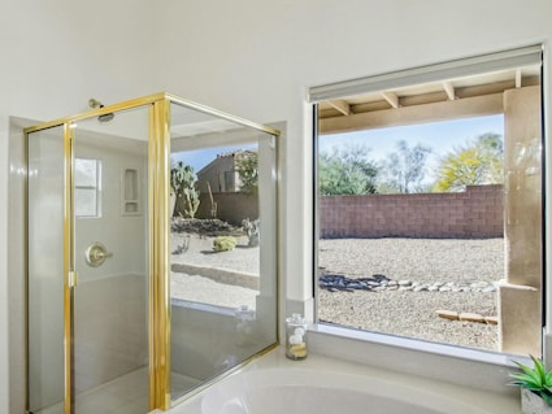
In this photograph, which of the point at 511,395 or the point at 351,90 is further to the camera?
the point at 351,90

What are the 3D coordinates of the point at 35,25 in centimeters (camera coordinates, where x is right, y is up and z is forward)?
(-138, 104, 212)

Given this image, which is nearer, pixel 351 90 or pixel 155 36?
pixel 351 90

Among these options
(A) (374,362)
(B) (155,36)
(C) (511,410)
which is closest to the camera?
(C) (511,410)

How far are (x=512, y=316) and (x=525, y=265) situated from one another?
245mm

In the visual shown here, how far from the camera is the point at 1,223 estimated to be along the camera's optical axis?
6.37 feet

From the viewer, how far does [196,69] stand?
2.64 metres

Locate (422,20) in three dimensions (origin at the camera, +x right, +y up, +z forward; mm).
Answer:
(687, 891, 1981)

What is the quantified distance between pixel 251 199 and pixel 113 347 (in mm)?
1169

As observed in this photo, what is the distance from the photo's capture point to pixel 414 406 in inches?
68.5

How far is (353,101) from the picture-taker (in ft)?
7.58

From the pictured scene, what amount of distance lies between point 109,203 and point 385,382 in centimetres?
164

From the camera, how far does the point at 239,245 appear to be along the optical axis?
2.24 metres

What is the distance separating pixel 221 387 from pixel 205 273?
0.57 metres

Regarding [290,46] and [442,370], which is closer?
[442,370]

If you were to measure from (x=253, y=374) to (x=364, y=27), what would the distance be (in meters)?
1.87

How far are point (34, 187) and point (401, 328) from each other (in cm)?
218

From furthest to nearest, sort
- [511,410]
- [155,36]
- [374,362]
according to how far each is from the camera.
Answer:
1. [155,36]
2. [374,362]
3. [511,410]

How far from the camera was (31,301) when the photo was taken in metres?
2.08

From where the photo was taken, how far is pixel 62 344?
80.1 inches

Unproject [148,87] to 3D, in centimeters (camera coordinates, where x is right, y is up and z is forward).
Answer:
(-94, 88, 281)

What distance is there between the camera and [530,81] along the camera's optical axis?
1.93 m

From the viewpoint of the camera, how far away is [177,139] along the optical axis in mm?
1764
